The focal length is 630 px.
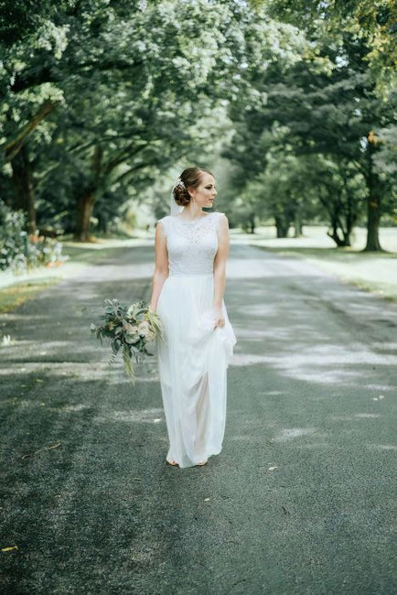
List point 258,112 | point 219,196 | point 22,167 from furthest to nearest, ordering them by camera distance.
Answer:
1. point 219,196
2. point 258,112
3. point 22,167

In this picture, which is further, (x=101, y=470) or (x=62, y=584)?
(x=101, y=470)

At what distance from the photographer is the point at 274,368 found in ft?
25.1

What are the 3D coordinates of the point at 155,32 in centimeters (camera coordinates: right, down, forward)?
(-87, -532, 1269)

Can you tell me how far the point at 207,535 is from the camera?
352 cm

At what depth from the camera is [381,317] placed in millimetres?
11688

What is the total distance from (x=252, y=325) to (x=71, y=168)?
24.0 metres

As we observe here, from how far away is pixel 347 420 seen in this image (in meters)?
5.59

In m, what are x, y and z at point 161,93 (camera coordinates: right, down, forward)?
(-1.13, -6.19, 19.20)

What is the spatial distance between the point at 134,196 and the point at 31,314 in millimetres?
40579

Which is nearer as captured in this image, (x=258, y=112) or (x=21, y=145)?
(x=21, y=145)

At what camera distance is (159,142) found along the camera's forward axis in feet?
112

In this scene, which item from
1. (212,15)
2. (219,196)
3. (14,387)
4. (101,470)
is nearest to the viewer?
(101,470)

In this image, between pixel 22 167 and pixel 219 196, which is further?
pixel 219 196

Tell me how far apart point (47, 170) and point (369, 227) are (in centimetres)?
1750

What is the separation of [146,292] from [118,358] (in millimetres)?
6335

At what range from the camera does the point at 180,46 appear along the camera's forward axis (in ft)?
42.3

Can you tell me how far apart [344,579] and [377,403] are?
10.8 feet

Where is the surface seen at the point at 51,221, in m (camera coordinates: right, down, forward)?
(-11.05, -5.75, 47.50)

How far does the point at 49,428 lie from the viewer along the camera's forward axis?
17.8ft

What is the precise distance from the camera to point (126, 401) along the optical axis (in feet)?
20.5

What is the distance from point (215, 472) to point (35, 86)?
13.2m

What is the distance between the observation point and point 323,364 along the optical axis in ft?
25.8
